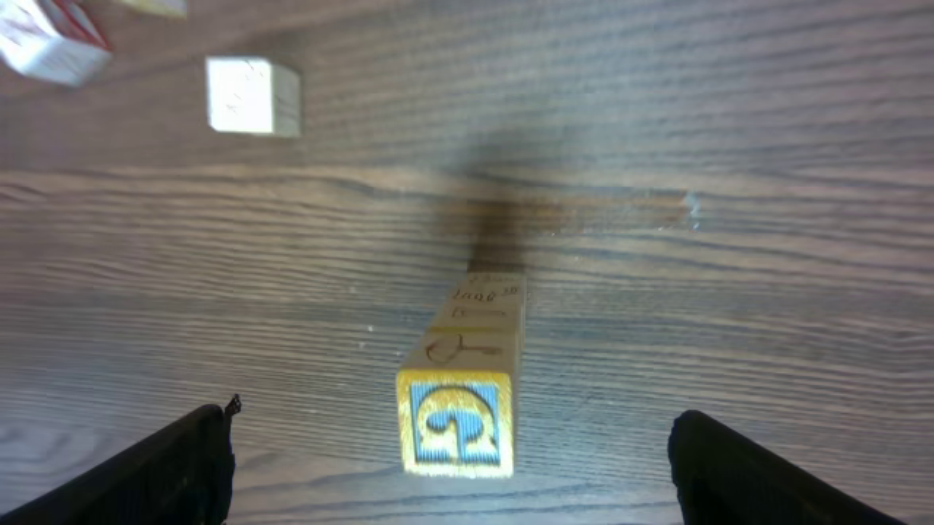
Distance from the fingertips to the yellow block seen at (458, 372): 25 mm.
